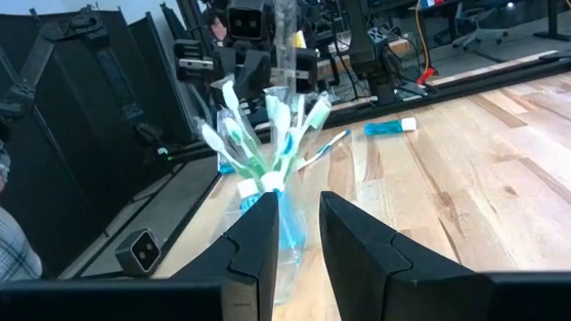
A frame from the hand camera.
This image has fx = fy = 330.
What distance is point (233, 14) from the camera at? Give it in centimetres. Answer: About 39.7 centimetres from the camera.
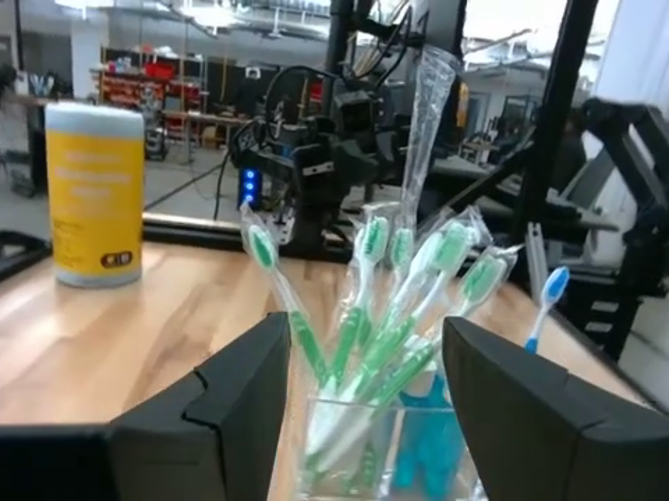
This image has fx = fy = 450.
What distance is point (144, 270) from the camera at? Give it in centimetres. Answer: About 50.0 centimetres from the camera.
